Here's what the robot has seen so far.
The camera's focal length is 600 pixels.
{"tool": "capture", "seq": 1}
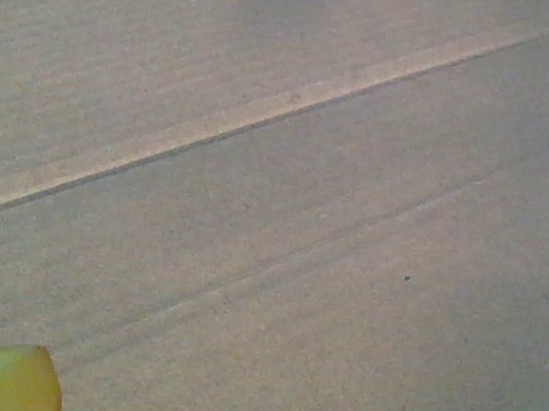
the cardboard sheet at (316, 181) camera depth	19 centimetres
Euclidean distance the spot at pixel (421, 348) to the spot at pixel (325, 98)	10 centimetres
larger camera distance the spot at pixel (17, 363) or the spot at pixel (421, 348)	the spot at pixel (421, 348)
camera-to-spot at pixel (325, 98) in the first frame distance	22 centimetres
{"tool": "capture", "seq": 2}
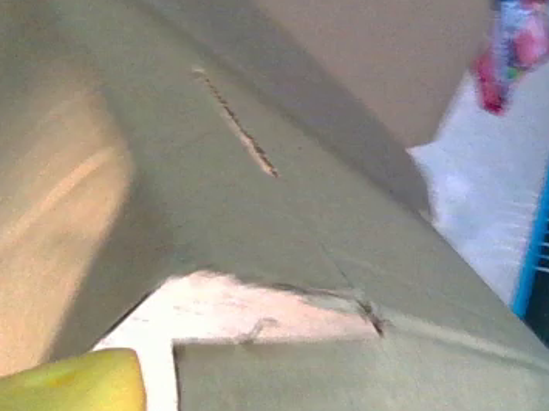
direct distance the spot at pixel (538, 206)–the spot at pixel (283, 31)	56 centimetres
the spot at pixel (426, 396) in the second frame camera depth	14 centimetres
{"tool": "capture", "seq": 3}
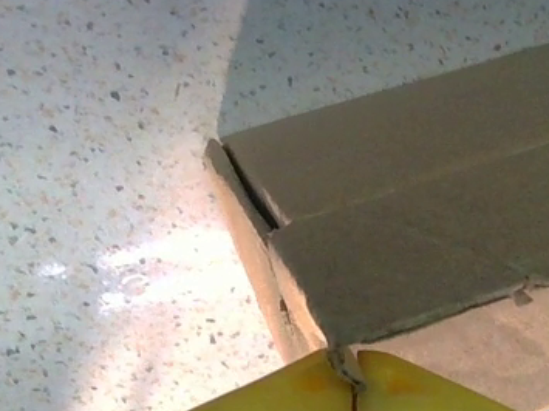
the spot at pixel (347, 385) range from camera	8 centimetres
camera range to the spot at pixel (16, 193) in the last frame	26 centimetres
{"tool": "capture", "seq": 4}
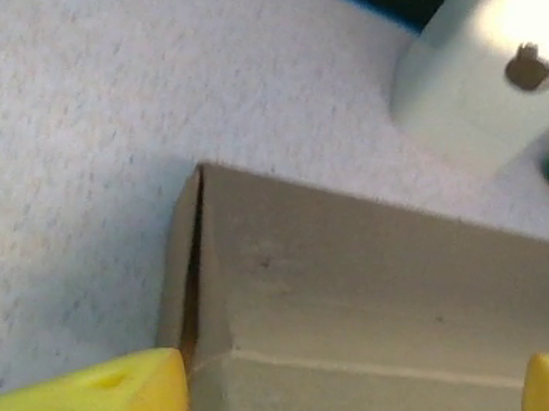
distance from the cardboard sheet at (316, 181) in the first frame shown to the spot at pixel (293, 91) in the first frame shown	4 centimetres
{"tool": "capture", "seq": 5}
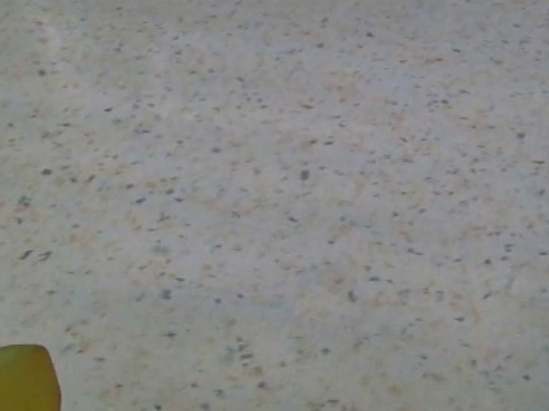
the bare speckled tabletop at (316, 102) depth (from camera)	26 centimetres
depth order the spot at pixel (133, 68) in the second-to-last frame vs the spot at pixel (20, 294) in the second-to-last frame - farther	the spot at pixel (133, 68) in the second-to-last frame
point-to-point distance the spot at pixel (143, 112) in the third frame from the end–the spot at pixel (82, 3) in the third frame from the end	5 centimetres
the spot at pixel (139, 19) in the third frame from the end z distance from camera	24 centimetres
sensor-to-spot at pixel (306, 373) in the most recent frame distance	18 centimetres
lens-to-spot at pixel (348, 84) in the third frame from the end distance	27 centimetres
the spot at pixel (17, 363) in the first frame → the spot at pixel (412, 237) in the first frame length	12 centimetres
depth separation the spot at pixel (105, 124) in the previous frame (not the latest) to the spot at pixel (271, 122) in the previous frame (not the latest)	7 centimetres
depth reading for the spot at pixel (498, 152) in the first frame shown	20 centimetres
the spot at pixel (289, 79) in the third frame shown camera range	26 centimetres
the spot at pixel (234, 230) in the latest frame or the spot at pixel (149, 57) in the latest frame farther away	the spot at pixel (149, 57) in the latest frame
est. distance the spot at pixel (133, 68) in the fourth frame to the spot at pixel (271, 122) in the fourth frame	11 centimetres
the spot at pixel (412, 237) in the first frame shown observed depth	18 centimetres
